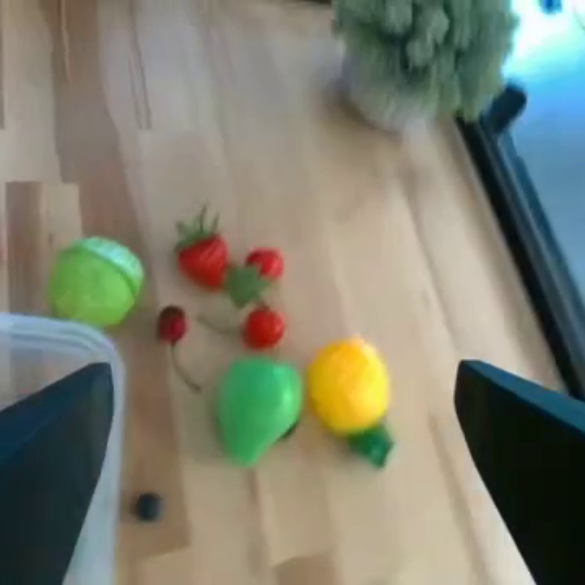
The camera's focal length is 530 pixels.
the watermelon ball seen at (98, 270) observed depth (inches): 11.5
sideways alignment to the watermelon ball seen at (98, 270) (inches; use signs: + is right): -3.5
the yellow toy fruit seen at (348, 379) z-depth (inches): 12.5
